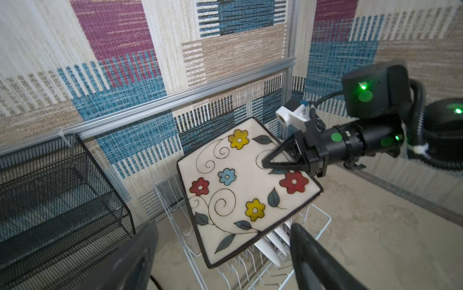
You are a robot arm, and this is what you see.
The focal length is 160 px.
[request] is the square flowered plate at (x=240, y=191) on the gripper's right side
(Y/N)
[reply] Y
[request] Along the approach direction, how far must the gripper still advance to reach the square flowered plate at (x=240, y=191)? In cm, please. Just the number.
[reply] 16.3
